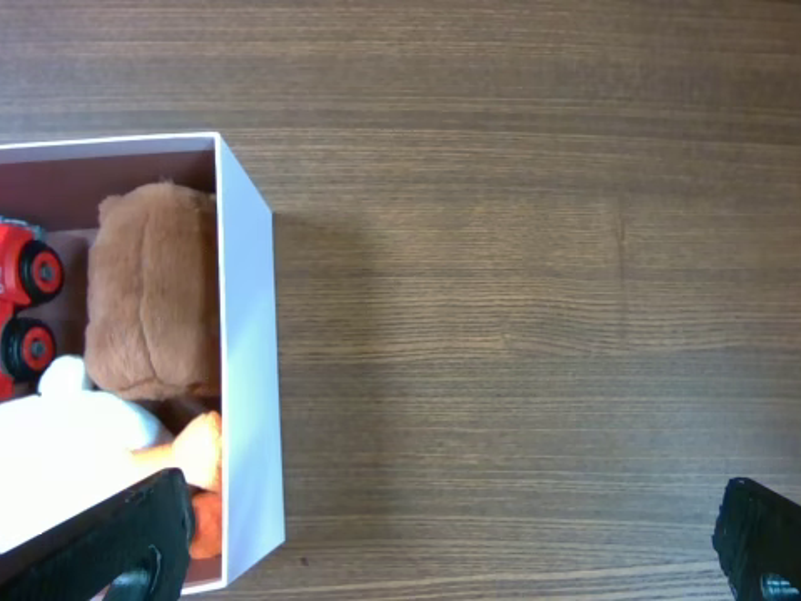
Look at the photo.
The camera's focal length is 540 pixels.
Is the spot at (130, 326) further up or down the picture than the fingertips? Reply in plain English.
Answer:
In the picture, the spot at (130, 326) appears further up.
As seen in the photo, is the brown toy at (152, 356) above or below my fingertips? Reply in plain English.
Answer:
In the photo, the brown toy at (152, 356) is above the fingertips.
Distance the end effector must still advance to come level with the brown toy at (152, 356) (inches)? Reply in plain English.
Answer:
For the fingertips to be even with the brown toy at (152, 356), the arm must advance 5.1in.
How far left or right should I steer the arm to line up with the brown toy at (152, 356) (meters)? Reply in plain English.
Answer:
The side-to-side move that centers the gripper on the brown toy at (152, 356) is 0.136m left.
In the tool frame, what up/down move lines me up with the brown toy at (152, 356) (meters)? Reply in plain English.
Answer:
For the arm to point straight at the brown toy at (152, 356), its up/down shift in the gripper's frame is 0.048m down.
